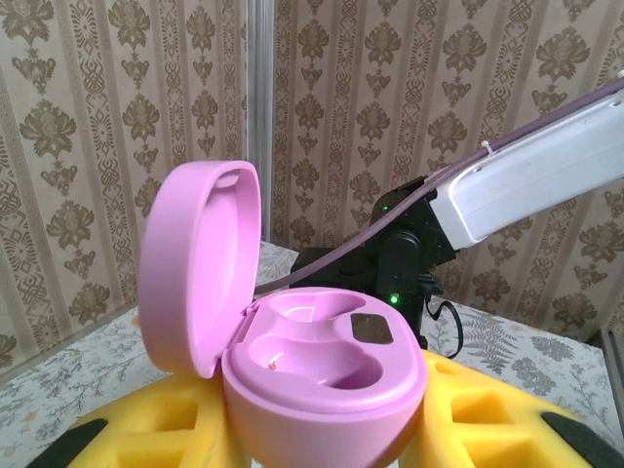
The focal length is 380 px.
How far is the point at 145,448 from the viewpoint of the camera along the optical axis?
0.198 feet

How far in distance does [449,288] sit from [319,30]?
56.8 centimetres

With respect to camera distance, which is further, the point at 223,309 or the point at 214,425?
the point at 223,309

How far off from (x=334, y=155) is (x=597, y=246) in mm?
495

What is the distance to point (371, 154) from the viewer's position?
757 millimetres

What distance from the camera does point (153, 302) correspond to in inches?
2.63

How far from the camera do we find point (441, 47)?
24.90 inches

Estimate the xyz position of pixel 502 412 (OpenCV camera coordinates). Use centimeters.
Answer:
(3.4, 3.2, 6.8)

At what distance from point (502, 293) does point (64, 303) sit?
75.3 cm

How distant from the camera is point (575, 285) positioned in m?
0.655

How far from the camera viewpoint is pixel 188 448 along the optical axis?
6.0cm

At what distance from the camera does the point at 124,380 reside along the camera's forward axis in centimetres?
49.6

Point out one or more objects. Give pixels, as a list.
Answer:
- case (322,385)

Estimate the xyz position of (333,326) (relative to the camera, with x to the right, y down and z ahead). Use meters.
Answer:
(0.004, 0.021, 0.086)

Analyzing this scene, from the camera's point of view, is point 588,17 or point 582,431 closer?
point 582,431

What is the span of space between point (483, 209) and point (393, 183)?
0.472 meters

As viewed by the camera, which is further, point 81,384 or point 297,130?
point 297,130

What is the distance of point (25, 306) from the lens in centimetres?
51.8
